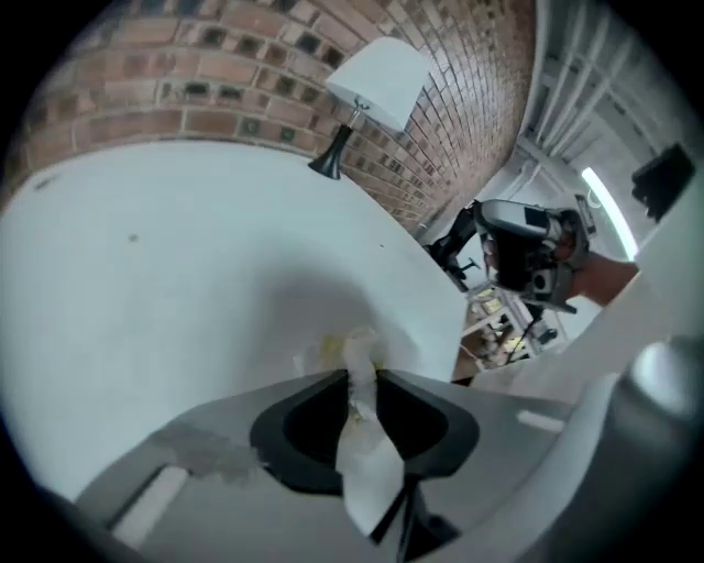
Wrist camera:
hey which is further back, the spot at [364, 203] or the spot at [404, 144] Answer: the spot at [404, 144]
Check whether the camera can see a tissue. Answer: yes
the depth at the spot at [367, 159] in m? Round it. Answer: about 0.58 metres
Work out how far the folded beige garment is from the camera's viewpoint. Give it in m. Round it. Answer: I don't see a folded beige garment.
